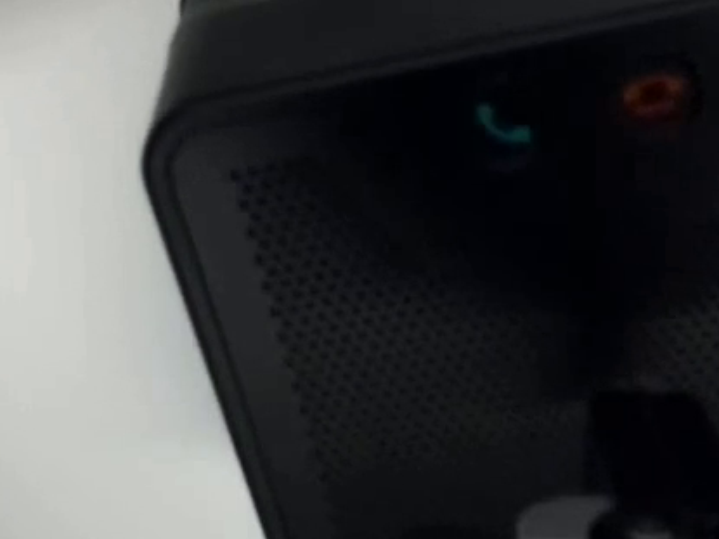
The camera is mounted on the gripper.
Is the point at (x=375, y=314) nearer to the point the photo was taken from than the point at (x=75, y=493)? Return JSON.

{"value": true}

Is the point at (x=146, y=527) nearer to the point the photo was taken from than the point at (x=317, y=532)? Return JSON.

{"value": false}

Is the point at (x=430, y=342) nearer to the point the photo was taken from than the point at (x=636, y=517)? Return JSON.

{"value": false}

